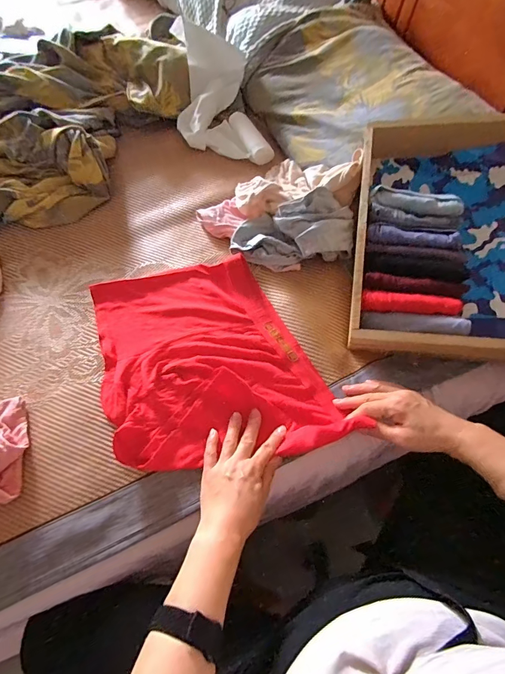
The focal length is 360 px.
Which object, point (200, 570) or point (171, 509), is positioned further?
point (171, 509)

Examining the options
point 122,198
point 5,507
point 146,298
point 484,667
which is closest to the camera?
point 484,667

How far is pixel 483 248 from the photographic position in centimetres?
57.7

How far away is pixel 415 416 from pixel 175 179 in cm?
62.6

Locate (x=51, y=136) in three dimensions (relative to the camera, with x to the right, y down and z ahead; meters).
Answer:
(-0.366, -0.366, 0.656)

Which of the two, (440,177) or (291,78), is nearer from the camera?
(440,177)

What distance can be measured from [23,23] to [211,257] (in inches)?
38.20

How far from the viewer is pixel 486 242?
579 millimetres

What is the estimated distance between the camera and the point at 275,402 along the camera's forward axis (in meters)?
0.518

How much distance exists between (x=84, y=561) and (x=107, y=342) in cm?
28.9

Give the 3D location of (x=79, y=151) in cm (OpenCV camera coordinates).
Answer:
(-32.0, -34.2, 66.5)

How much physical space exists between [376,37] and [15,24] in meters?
0.931

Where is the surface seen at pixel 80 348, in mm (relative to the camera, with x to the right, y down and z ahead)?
(-271, 17, 566)

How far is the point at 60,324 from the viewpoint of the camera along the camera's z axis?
23.10 inches

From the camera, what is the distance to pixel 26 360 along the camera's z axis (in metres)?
0.559

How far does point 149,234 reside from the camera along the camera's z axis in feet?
2.232

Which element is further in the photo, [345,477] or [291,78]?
[291,78]

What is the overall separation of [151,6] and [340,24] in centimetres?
65.6

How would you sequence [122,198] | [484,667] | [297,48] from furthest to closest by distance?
[297,48]
[122,198]
[484,667]

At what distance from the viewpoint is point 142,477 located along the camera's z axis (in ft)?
1.558

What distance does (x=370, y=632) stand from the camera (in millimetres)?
329

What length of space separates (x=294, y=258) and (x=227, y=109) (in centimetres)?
43.5

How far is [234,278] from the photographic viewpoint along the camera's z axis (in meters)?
0.593
